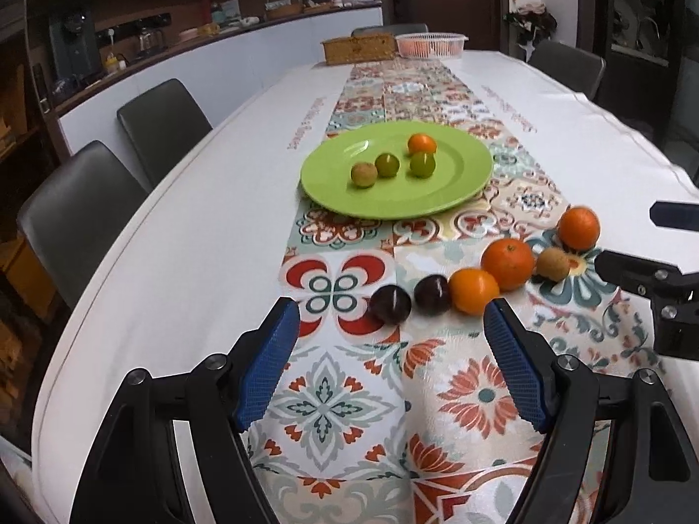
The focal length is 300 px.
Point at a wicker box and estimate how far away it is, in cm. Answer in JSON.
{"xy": [358, 49], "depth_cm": 94.0}
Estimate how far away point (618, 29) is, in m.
1.433
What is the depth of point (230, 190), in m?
0.364
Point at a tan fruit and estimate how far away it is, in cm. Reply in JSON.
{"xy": [363, 175], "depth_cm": 31.2}
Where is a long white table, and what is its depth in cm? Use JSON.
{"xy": [198, 233], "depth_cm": 30.0}
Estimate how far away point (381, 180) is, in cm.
33.3
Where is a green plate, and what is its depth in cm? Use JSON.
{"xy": [455, 193], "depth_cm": 28.3}
